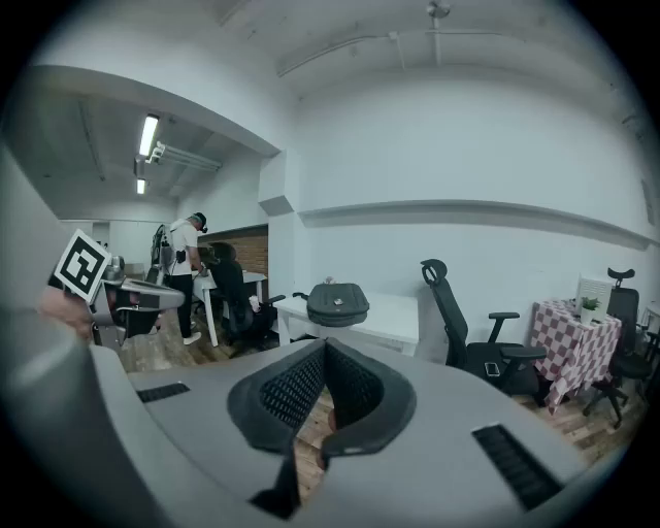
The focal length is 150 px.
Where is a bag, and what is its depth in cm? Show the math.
Position in the image: (347, 303)
Edge pixels: (308, 306), (369, 303)
Size in the image = sqrt((369 - 308)**2 + (306 - 303)**2) = 61 px
Real size ~ 31.3 cm
Distance from the camera = focal length * real size / size in the image = 150 * 31.3 / 61 = 77.0 cm
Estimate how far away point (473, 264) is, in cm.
96.4
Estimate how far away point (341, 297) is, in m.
0.901
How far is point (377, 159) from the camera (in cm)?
112.7
